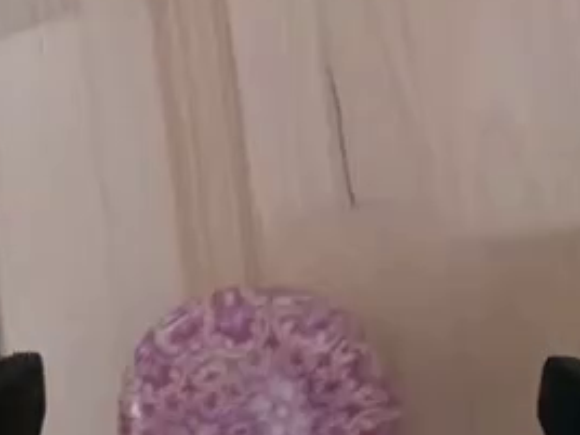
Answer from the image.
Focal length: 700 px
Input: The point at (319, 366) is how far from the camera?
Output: approx. 14.6 centimeters
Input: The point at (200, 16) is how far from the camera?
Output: approx. 19.9 centimeters
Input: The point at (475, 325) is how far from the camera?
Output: approx. 17.1 centimeters
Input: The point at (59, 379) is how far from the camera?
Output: approx. 20.5 centimeters
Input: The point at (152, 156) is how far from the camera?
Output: approx. 20.0 centimeters
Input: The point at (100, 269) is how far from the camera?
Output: approx. 20.3 centimeters
